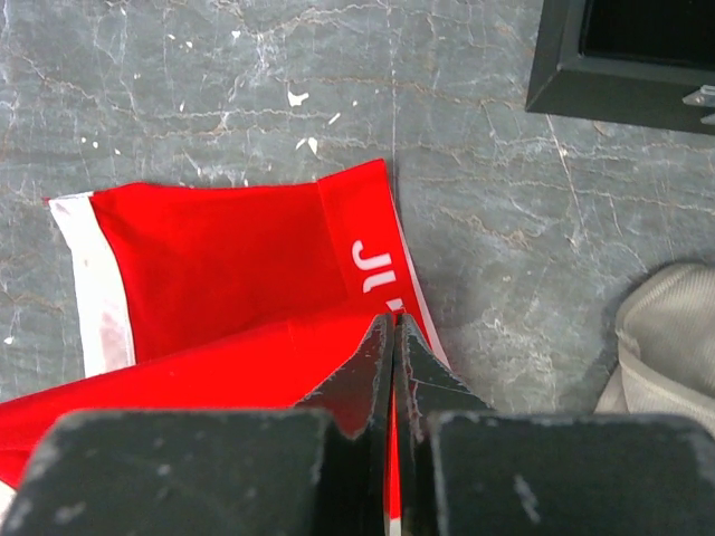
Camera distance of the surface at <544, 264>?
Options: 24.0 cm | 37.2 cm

24.0 cm

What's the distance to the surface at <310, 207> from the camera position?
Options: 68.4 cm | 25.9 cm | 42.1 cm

25.9 cm

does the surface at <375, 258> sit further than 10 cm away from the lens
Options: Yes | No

Yes

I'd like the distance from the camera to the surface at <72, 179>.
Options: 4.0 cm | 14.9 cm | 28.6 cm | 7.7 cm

28.6 cm

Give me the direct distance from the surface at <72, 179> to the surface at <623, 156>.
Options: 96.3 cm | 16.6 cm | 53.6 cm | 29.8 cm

29.8 cm

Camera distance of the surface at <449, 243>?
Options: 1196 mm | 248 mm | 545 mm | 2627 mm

248 mm

